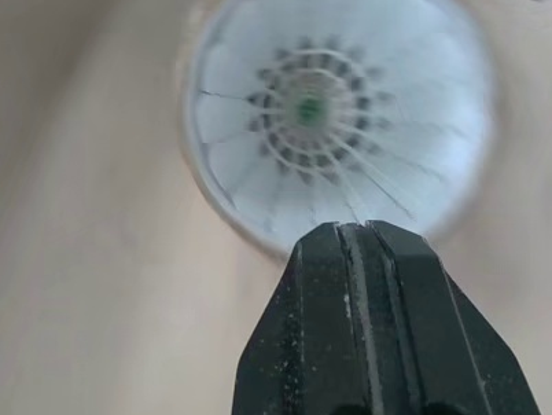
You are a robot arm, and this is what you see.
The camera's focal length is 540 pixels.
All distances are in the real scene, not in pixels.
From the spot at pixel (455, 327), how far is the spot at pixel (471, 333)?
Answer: approx. 0.3 centimeters
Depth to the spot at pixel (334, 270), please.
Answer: approx. 7.2 centimeters
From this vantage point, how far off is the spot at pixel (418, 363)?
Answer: approx. 5.9 centimeters
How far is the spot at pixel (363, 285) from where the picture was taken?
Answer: approx. 7.0 centimeters
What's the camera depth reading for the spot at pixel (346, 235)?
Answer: approx. 7.9 centimeters
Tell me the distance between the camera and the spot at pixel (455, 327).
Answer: approx. 6.4 centimeters
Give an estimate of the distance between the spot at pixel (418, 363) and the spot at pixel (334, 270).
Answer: approx. 1.7 centimeters
